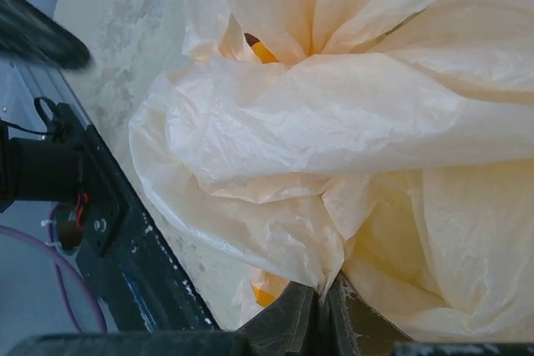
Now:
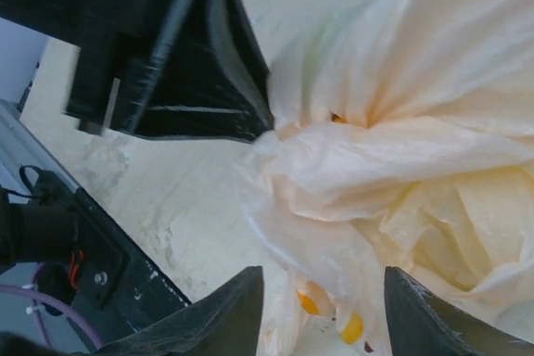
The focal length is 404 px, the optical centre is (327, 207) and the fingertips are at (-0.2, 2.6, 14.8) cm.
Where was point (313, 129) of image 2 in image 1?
[205, 69]
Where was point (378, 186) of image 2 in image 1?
[296, 176]
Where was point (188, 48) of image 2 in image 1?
out of view
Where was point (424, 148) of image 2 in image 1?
[358, 126]
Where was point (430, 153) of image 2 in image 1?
[369, 136]
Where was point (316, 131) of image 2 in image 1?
[206, 74]
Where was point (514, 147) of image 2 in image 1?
out of view
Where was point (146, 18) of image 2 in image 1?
out of view
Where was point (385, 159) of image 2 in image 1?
[291, 142]
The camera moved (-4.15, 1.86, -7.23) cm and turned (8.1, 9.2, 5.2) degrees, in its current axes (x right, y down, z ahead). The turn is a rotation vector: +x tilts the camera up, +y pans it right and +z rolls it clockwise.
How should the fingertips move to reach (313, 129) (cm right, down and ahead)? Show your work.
In image 1: (205, 69)
Lens distortion: small
With the camera's turn undone = (205, 69) rotated by (-8.1, -9.2, -5.2) degrees = (126, 138)
Parallax in x = 126 − 313 = -187 px
Pixels from centre = 126 − 327 = -201 px
Depth = (focal length × move right − pixels from centre × move ahead) / parallax = (404 × (-4.15) − (-201) × (-7.23)) / (-187) = (-1676.6 − 1453.23) / (-187) = -3129.83 / (-187) = 16.7 cm
Right of the camera = (x − centre x) × depth / focal length = (313 − 327) × 16.7 / 404 = -0.6 cm
Down from the camera = (y − centre y) × depth / focal length = (129 − 207) × 16.7 / 404 = -3.2 cm
From the fingertips = (right, down, depth) − fingertips = (-0.6, -3.2, 16.7) − (-0.2, 2.6, 14.8) = (-0.4, -5.8, 1.9) cm
Between the fingers? no
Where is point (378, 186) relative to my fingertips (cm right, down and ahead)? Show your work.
In image 1: (296, 176)
Lens distortion: small
With the camera's turn undone = (296, 176) rotated by (-8.1, -9.2, -5.2) degrees = (229, 239)
Parallax in x = 229 − 378 = -149 px
Pixels from centre = 229 − 327 = -98 px
Depth = (focal length × move right − pixels from centre × move ahead) / parallax = (404 × (-4.15) − (-98) × (-7.23)) / (-149) = (-1676.6 − 708.54) / (-149) = -2385.14 / (-149) = 16.0 cm
Right of the camera = (x − centre x) × depth / focal length = (378 − 327) × 16.0 / 404 = 2.0 cm
Down from the camera = (y − centre y) × depth / focal length = (186 − 207) × 16.0 / 404 = -0.8 cm
From the fingertips = (right, down, depth) − fingertips = (2.0, -0.8, 16.0) − (-0.2, 2.6, 14.8) = (2.2, -3.4, 1.2) cm
Between the fingers? no
